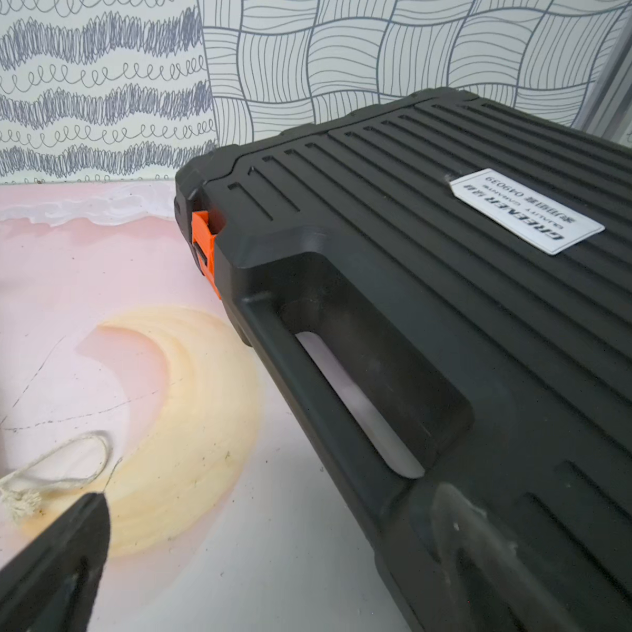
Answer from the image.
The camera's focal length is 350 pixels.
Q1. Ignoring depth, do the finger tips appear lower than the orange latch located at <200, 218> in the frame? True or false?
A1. True

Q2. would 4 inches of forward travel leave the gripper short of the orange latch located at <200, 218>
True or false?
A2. True

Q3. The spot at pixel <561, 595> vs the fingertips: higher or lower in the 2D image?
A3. Lower

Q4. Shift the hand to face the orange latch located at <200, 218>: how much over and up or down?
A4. Left by 1.7 inches and up by 1.4 inches

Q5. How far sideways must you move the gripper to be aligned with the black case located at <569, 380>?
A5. Right by 4.1 inches

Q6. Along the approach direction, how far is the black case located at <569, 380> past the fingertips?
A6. ~1.5 inches

